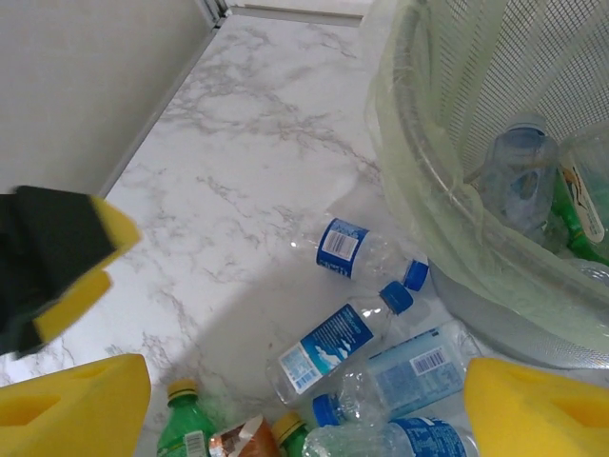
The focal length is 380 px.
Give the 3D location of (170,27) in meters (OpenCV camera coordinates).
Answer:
(-0.248, -0.380, 0.690)

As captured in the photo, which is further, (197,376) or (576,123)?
(197,376)

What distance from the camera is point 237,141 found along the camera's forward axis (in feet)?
1.855

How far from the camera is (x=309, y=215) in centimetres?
48.2

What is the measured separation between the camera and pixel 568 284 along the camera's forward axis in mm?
121

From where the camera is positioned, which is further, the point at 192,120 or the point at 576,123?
the point at 192,120

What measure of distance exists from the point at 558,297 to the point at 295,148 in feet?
1.453

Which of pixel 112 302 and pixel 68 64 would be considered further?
pixel 68 64

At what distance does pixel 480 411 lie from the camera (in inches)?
3.40

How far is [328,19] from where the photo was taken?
0.622 meters

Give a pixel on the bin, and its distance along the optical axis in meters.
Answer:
[409,180], 0.161 meters

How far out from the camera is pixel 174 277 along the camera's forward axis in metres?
0.500

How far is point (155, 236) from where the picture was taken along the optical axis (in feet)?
1.757

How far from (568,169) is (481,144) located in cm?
7.2

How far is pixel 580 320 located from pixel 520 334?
0.154 meters

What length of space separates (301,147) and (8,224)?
1.278ft

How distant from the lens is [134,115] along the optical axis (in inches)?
26.69

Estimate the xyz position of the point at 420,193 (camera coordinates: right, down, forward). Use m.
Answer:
(0.049, -0.016, 0.157)
